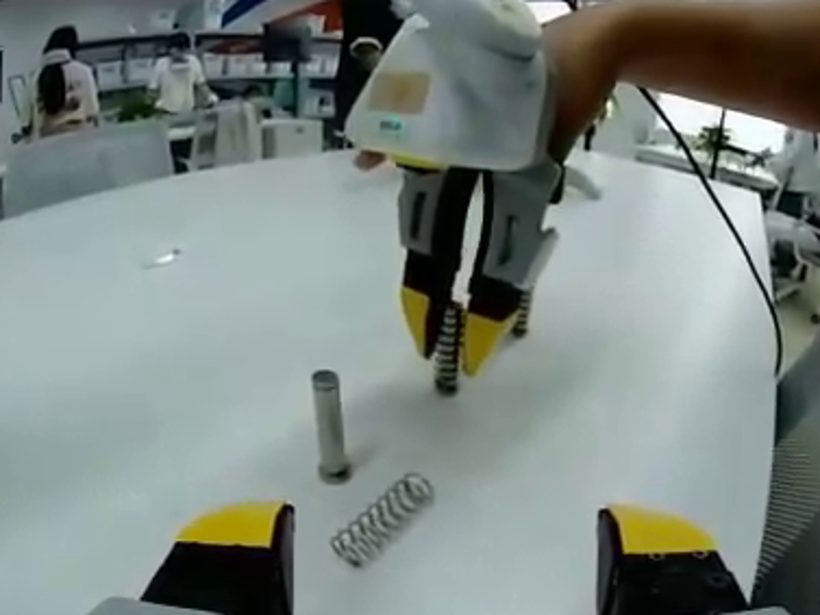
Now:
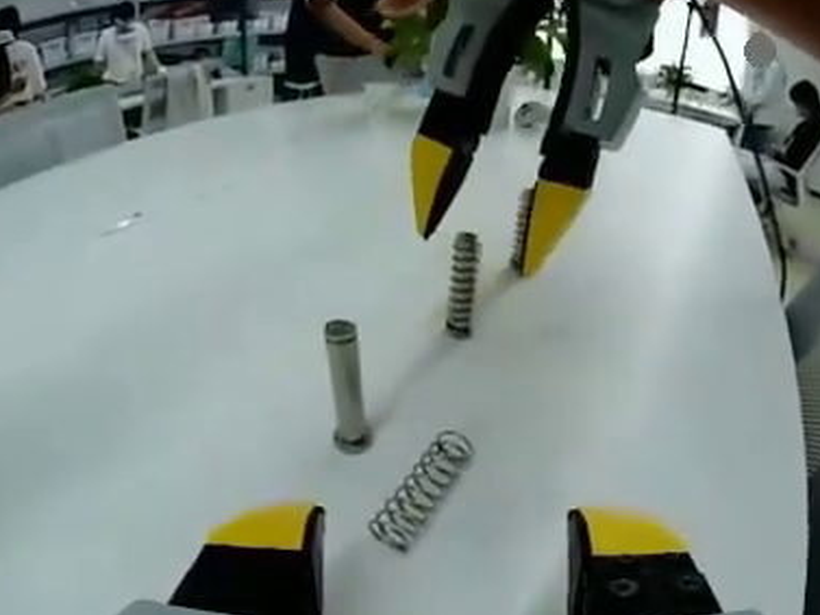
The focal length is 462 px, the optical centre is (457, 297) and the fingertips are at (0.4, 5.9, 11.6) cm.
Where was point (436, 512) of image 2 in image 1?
[393, 538]
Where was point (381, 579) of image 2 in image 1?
[341, 591]
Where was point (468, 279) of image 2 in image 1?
[455, 344]
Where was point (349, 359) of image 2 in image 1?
[331, 404]
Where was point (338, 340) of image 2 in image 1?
[324, 386]
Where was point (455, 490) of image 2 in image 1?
[415, 522]
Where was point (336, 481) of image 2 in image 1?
[314, 503]
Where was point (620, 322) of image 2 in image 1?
[602, 386]
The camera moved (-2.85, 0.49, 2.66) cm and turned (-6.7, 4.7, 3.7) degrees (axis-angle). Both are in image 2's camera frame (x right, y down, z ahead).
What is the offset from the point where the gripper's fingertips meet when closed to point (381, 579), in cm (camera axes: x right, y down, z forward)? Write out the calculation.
Same point in image 1: (341, 591)
Lens distortion: too large to triangulate
Estimated depth ≈ 13.0 cm
Right of the camera ≈ -2.5 cm
Down from the camera ≈ 9.3 cm
Offset = (right, down, depth) − fingertips = (-2.5, 9.3, 13.0) − (0.4, 5.9, 11.6) = (-2.9, 3.4, 1.4) cm
If I closed now, would that point be between the fingertips? no
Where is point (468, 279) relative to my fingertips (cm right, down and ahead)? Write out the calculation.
Same point in image 1: (455, 344)
Lens distortion: small
Corrected for the turn = (455, 344) rotated by (6.7, -4.7, -3.7) degrees = (418, 291)
Parallax in x = 418 − 468 = -50 px
Pixels from centre = 418 − 457 = -39 px
Depth = (focal length × move right − pixels from centre × move ahead) ÷ parallax = (462 × (-2.85) − (-39) × 2.66) ÷ (-50) = (-1316.7 − (-103.74)) ÷ (-50) = -1212.96 ÷ (-50) = 24.3 cm
Right of the camera = (x − centre x) × depth ÷ focal length = (468 − 457) × 24.3 ÷ 462 = 0.6 cm
Down from the camera = (y − centre y) × depth ÷ focal length = (279 − 297) × 24.3 ÷ 462 = -0.9 cm
Offset = (right, down, depth) − fingertips = (0.6, -0.9, 24.3) − (0.4, 5.9, 11.6) = (0.2, -6.8, 12.7) cm
If I closed now, would that point be between the fingertips? no
